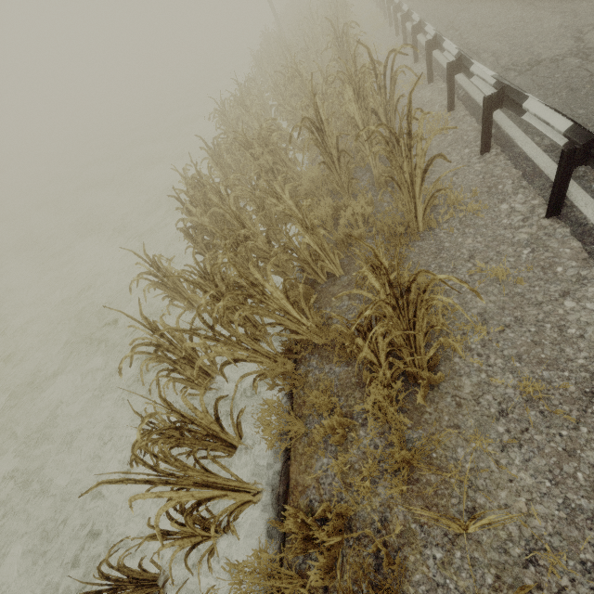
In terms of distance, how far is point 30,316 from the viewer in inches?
384

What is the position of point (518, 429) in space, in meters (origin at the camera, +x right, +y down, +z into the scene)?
(1.91, 1.14, 2.56)

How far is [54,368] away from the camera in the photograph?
7.14 meters

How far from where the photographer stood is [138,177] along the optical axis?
15.7 metres

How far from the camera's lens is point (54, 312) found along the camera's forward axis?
922cm

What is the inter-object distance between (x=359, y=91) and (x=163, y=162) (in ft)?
44.9

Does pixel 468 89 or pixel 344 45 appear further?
pixel 344 45

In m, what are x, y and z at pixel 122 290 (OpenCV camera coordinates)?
(-4.86, -0.19, 8.29)

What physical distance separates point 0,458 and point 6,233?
70.0ft

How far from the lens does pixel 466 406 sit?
282cm

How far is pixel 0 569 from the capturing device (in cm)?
429

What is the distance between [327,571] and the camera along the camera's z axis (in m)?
2.41

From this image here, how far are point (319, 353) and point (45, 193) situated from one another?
30.5 m

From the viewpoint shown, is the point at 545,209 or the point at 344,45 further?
the point at 344,45

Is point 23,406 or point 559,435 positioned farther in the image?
point 23,406

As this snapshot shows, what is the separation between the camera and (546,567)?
2.04 meters

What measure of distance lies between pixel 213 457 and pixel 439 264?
3.70 meters

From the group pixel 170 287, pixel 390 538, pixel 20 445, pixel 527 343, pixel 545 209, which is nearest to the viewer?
pixel 390 538

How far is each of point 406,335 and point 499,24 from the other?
1003 centimetres

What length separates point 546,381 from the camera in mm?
2701

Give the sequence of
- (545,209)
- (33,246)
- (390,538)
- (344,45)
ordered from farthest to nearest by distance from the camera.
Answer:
(33,246) → (344,45) → (545,209) → (390,538)
